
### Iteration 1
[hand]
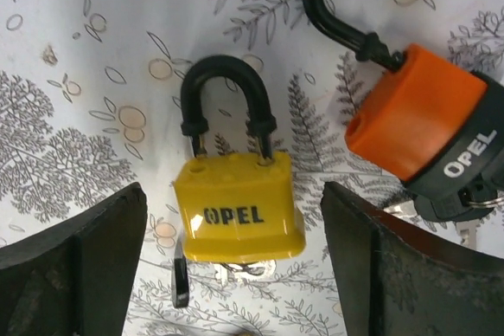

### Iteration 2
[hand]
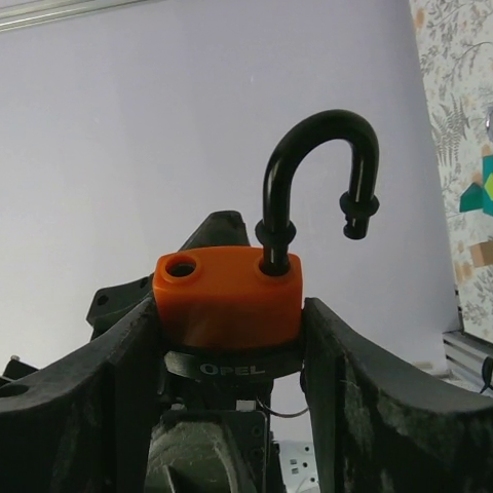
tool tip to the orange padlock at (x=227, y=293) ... 0.025 m
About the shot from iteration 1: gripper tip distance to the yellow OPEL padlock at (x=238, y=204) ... 0.013 m
